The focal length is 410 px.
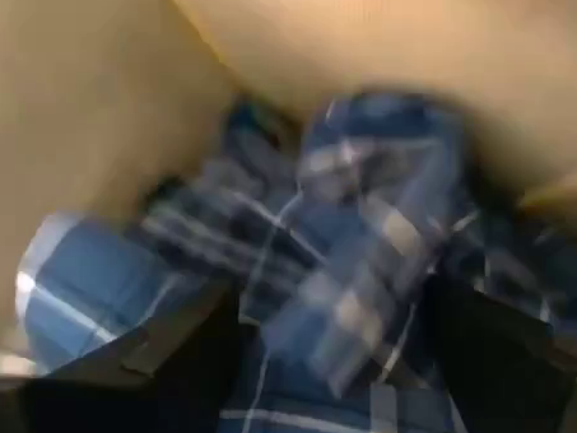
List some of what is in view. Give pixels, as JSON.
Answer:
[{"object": "blue plaid garment", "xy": [350, 220]}]

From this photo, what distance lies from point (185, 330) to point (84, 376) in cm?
1.7

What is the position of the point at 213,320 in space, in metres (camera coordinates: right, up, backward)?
(-0.014, -0.020, -0.079)

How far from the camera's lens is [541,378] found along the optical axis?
63 mm

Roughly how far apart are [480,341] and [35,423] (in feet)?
0.248

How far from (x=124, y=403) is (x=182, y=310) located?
3.0 centimetres

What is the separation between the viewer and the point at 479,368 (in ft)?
0.266

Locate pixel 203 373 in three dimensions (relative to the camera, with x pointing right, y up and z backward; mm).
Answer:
(-15, -29, -75)

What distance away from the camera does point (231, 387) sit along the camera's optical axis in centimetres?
9.3

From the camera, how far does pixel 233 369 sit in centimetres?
9.6

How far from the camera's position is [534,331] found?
69mm

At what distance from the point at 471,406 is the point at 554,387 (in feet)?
0.096

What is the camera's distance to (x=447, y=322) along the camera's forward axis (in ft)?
0.309

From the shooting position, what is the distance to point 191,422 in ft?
0.231

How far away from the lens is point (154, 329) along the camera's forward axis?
2.78 inches
